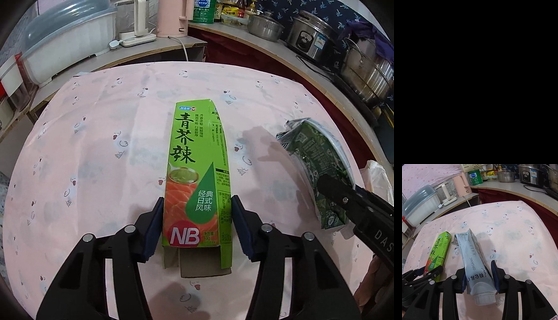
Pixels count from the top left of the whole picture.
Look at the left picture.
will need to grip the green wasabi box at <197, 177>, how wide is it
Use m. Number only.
0.051

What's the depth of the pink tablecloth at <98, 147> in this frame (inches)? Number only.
6.1

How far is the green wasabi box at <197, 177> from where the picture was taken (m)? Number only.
0.118

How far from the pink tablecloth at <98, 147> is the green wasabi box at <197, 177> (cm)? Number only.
12.7

